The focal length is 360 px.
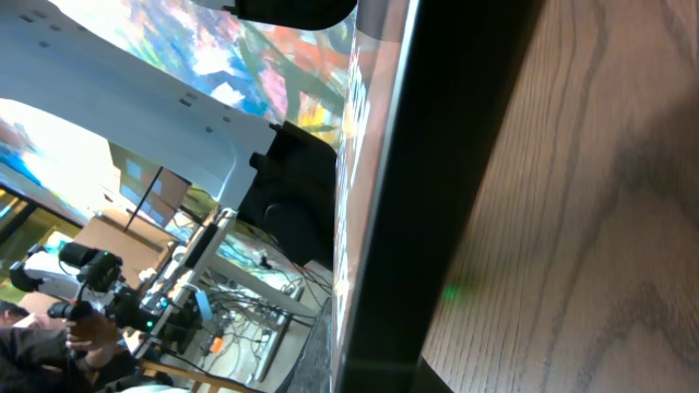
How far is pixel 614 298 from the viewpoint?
18.3 cm

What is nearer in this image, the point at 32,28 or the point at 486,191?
the point at 32,28

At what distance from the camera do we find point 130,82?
23.6 cm

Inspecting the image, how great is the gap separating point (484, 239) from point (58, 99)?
31.3 cm

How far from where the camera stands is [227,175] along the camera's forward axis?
0.253m

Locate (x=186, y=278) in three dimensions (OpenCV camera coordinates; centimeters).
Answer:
(-57.1, 30.1, 125.9)

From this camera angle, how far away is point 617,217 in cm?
20.5

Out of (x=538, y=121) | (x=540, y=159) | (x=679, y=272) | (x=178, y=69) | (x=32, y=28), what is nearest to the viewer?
(x=679, y=272)

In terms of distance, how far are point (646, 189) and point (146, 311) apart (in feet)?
4.514

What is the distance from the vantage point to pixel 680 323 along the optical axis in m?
0.157

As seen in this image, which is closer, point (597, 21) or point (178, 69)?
point (597, 21)

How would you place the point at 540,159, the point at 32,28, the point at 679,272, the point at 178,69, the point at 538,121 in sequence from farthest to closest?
the point at 178,69, the point at 538,121, the point at 540,159, the point at 32,28, the point at 679,272

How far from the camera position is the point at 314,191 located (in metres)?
0.274

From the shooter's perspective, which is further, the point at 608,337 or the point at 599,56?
the point at 599,56

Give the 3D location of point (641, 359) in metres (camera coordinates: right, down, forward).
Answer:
(0.135, 0.075, 0.160)

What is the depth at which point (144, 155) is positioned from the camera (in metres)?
0.243

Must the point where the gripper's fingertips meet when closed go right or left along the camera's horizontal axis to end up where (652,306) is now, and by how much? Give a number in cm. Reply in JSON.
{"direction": "right", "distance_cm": 14.7}

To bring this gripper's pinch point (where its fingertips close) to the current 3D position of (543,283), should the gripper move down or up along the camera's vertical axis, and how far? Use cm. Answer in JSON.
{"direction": "down", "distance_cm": 2.0}

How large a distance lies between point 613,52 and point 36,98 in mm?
422

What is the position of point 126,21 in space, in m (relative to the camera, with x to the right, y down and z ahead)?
(-0.687, -0.541, 1.095)

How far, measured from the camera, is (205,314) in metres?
1.209

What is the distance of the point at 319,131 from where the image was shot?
1154 mm

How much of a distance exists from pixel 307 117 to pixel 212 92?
35.2 centimetres

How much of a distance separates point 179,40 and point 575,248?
1.186 metres

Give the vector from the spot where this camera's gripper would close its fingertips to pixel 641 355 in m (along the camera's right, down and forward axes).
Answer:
(0.135, 0.039, 0.066)

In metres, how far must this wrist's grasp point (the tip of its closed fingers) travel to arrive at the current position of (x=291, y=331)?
2.400

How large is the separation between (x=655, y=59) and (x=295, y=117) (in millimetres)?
988
